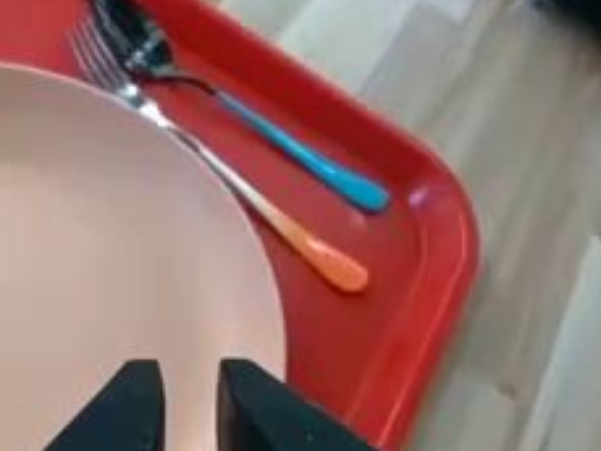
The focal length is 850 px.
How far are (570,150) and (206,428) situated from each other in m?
0.344

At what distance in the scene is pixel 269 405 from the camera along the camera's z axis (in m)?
0.091

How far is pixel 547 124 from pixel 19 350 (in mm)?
393

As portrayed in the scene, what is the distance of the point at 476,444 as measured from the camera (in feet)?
1.439

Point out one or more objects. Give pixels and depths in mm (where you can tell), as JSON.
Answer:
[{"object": "spoon", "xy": [224, 106], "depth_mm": 488}, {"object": "fork", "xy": [234, 190]}]

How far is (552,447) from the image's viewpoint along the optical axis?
45.8 cm

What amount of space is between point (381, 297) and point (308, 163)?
86 millimetres

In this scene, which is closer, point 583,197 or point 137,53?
point 137,53

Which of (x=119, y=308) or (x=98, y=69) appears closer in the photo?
(x=119, y=308)

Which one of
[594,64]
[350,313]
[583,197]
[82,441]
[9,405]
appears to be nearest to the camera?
[82,441]

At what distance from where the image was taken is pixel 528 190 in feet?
1.842

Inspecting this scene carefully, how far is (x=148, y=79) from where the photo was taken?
47.6 centimetres

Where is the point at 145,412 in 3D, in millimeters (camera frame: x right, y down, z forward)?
(-16, 19, 85)

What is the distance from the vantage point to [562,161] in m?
0.589

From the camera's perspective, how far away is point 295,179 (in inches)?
19.02

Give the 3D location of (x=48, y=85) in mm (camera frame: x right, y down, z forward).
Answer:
(-123, -69, 402)

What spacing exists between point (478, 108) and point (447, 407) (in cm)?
22.2

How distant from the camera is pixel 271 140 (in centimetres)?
48.8
